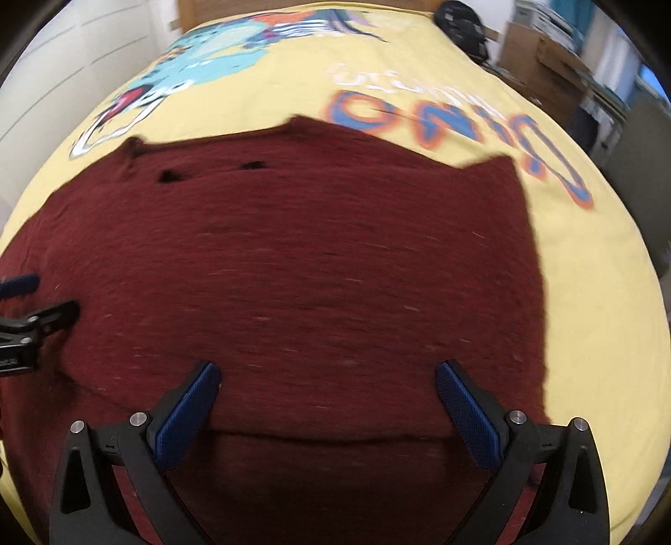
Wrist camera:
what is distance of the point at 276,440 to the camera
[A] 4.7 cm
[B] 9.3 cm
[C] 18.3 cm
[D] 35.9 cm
B
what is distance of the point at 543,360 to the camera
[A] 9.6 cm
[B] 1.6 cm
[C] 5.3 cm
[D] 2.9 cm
A
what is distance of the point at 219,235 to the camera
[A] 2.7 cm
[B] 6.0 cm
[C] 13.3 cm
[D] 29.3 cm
C
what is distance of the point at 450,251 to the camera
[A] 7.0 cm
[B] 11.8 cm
B
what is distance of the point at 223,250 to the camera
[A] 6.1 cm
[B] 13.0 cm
B
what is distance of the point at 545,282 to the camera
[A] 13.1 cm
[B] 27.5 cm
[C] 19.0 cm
A
